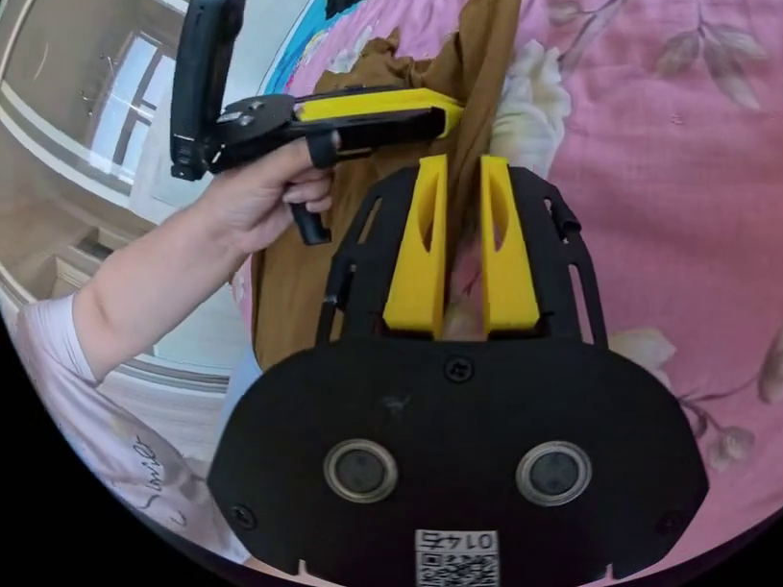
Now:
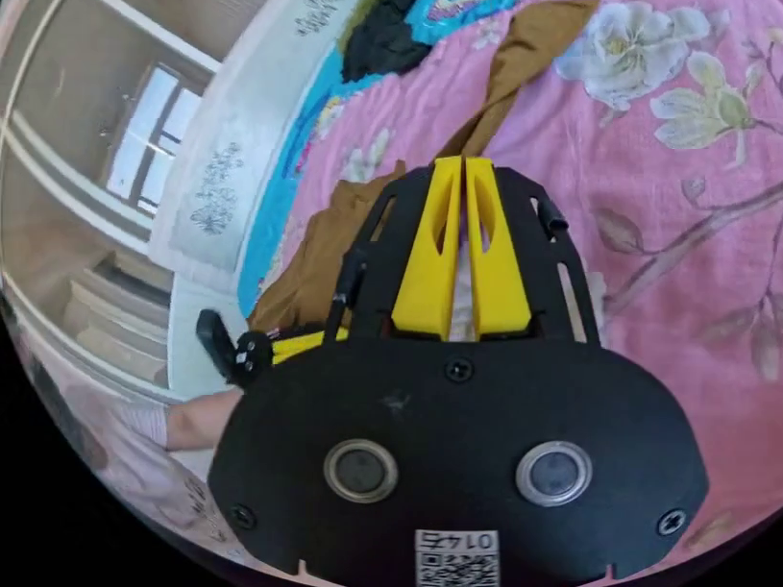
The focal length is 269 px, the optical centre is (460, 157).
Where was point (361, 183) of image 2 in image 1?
[345, 72]
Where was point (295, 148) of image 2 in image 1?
[278, 86]
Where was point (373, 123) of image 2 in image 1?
[358, 28]
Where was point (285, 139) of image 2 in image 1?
[267, 84]
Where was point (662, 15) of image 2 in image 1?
out of view
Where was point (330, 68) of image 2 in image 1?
[313, 12]
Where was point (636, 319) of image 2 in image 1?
[588, 64]
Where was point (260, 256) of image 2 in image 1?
hidden
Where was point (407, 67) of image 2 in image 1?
out of view
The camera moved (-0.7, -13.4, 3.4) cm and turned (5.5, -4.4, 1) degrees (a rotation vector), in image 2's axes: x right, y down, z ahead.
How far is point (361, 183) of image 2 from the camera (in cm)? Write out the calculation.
Match in image 1: (345, 72)
Lens distortion: too large to triangulate
Estimated depth ≈ 39.0 cm
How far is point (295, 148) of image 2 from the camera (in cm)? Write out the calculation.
Match in image 1: (278, 86)
Lens distortion: too large to triangulate
Estimated depth ≈ 96.9 cm
